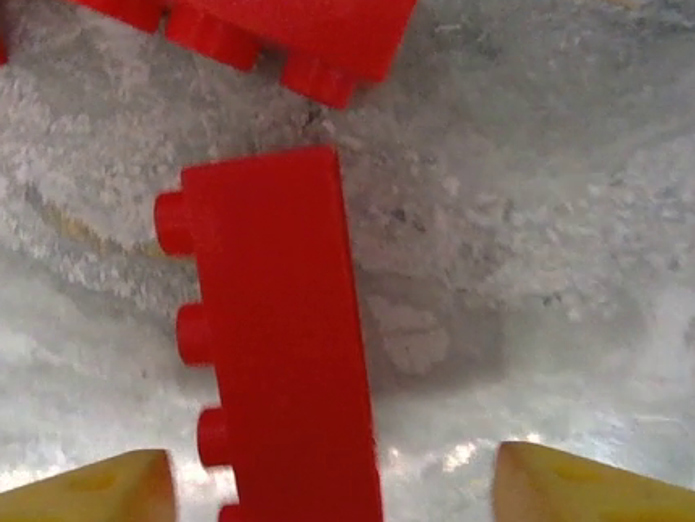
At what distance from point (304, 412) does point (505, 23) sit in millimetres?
69

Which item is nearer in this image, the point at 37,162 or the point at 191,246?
the point at 191,246

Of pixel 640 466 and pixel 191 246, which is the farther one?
pixel 640 466

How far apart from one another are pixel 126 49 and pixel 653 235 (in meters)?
0.095

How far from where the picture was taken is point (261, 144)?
4.19 inches

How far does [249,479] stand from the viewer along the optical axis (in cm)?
8.7

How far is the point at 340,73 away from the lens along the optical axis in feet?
0.254

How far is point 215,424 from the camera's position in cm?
8.9

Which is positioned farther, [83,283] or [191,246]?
[83,283]

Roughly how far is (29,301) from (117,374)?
0.067 ft

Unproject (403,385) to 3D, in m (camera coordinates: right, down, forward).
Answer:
(0.010, 0.023, 0.116)

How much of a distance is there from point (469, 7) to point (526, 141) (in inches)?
0.95

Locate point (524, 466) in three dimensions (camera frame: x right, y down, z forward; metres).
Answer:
(0.023, 0.026, 0.083)

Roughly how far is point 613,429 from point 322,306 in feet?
0.227

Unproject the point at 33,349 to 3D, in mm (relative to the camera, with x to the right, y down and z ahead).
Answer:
(-58, 16, 114)

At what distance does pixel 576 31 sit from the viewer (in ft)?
0.337

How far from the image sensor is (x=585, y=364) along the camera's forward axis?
11.6cm

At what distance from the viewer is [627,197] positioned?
0.357ft

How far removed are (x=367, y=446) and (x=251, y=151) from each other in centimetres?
5.2

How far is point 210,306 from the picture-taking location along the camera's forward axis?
8.1 centimetres

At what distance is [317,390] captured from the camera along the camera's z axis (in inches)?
3.30
